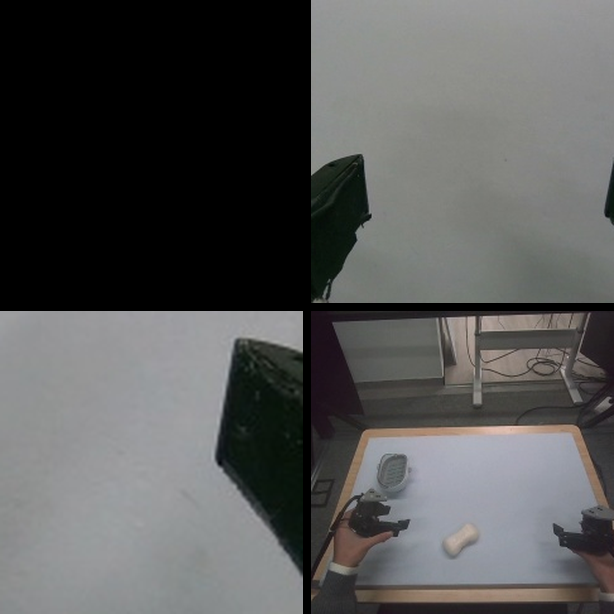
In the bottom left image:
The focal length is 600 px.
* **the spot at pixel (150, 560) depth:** 17.4 centimetres
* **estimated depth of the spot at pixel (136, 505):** 17.7 centimetres
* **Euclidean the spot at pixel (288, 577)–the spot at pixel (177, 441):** 4.7 centimetres
